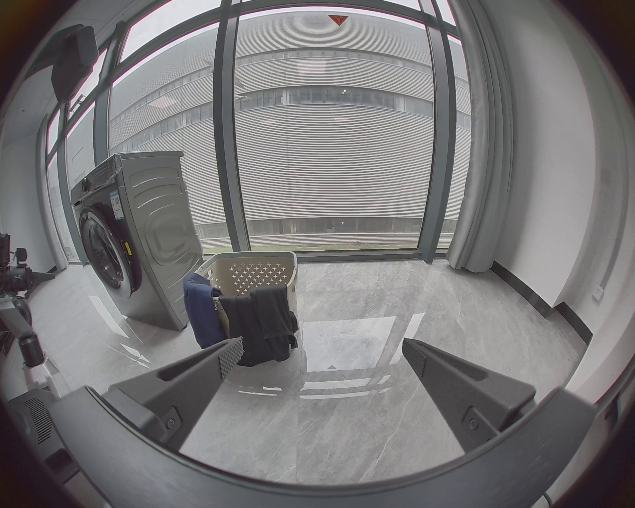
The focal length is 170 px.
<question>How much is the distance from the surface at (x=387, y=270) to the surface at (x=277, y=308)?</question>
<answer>947 mm</answer>
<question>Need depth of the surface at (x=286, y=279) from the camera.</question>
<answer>734 mm</answer>
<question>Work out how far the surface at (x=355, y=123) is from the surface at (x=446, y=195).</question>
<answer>796 mm</answer>
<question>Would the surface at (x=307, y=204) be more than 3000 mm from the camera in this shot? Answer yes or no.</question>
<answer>No</answer>
